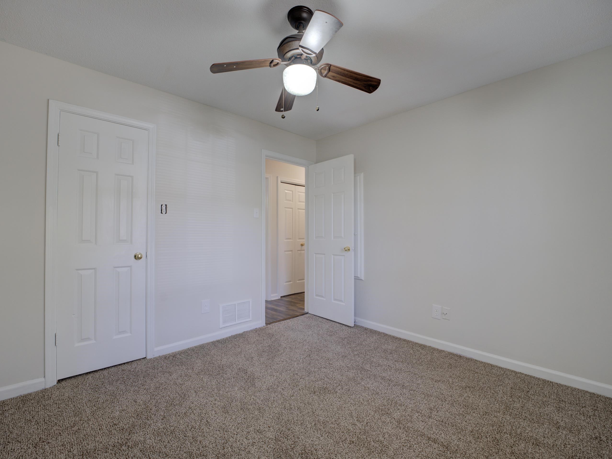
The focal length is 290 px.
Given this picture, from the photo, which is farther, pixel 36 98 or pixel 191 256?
pixel 191 256

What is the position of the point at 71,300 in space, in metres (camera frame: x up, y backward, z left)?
(-0.54, -2.20, 1.79)

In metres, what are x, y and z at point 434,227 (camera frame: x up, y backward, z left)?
(0.02, -2.85, -1.28)

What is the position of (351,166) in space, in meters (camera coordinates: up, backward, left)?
(0.75, -3.41, -0.55)

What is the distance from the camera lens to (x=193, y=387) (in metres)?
2.07

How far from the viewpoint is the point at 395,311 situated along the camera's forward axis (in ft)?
10.3

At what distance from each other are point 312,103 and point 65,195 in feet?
7.39

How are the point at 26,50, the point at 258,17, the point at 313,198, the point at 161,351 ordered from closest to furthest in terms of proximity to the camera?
the point at 258,17 < the point at 26,50 < the point at 161,351 < the point at 313,198

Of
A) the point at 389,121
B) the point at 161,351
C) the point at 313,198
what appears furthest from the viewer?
the point at 313,198

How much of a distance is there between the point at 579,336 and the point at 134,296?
11.5 feet

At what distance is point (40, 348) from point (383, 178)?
339 centimetres

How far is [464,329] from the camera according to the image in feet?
8.65

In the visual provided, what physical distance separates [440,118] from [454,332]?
2070mm

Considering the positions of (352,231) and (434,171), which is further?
(352,231)

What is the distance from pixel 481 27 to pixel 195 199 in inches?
104

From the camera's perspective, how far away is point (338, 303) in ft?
11.5

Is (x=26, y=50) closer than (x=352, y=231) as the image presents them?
Yes

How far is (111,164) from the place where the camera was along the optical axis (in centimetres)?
238

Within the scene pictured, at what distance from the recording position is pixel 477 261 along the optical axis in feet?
8.47

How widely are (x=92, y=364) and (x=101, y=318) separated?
355mm

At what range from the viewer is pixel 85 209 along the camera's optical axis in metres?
2.26

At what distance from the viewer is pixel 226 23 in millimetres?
1793

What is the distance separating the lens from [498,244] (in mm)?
2463
